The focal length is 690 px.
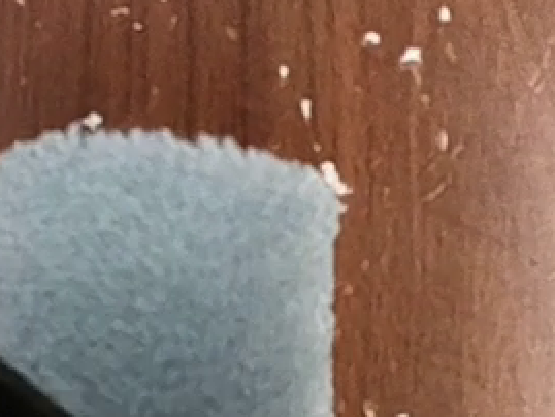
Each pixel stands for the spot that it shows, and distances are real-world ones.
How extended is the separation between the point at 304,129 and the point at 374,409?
0.046 metres

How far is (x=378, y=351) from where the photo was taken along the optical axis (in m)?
0.104

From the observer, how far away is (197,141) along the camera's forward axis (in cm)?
11.8

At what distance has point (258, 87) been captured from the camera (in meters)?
0.119

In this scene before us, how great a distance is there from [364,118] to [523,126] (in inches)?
1.01

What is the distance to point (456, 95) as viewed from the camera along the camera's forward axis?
0.363ft

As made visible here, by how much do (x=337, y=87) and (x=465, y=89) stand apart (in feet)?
0.069

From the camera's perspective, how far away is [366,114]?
113 millimetres

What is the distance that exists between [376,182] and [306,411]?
38mm

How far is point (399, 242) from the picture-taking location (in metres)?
0.107

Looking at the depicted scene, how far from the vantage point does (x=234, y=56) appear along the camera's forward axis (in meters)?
0.121

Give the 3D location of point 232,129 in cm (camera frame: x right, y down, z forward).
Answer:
(-0.8, -1.4, 11.8)

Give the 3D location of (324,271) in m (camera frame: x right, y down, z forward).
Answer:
(0.007, 0.009, 0.103)

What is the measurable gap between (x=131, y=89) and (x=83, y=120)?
0.42 inches

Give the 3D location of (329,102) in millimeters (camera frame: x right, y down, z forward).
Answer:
(9, -18, 115)

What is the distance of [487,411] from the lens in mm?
98

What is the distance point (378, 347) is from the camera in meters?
0.104
